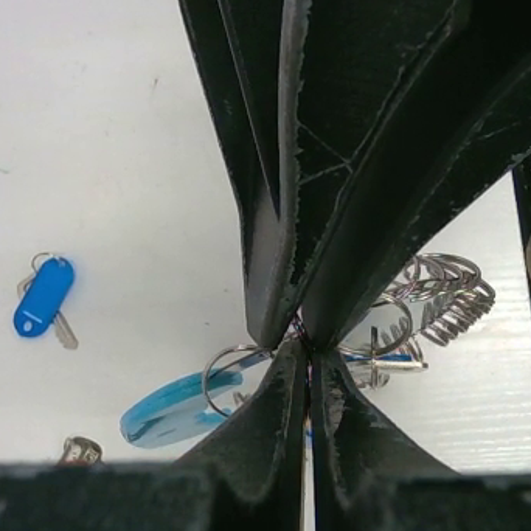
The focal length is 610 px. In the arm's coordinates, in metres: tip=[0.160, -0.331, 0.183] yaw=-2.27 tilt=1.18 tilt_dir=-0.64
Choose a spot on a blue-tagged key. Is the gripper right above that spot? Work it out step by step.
Blue-tagged key: pixel (38, 311)
Spot straight below the gripper: (308, 350)
Gap right in the image ≈ -0.176 m
Gap up in the image ≈ 0.053 m
Image right, in the arm's axes = (cos(yaw), sin(yaw)) = (cos(-2.27), sin(-2.27)) = (-0.644, -0.765)
Image up, in the arm's axes = (-sin(yaw), cos(yaw)) = (0.765, -0.644)
Move = gap right × image right + gap up × image up = -0.176 × (-0.644, -0.765) + 0.053 × (0.765, -0.644) = (0.154, 0.101) m
Target = tip + move = (0.160, -0.331) + (0.154, 0.101) = (0.314, -0.230) m
Length of the move = √(0.154² + 0.101²) = 0.184 m
Lined up (within 0.02 m)? 0.184 ≥ 0.02, so no
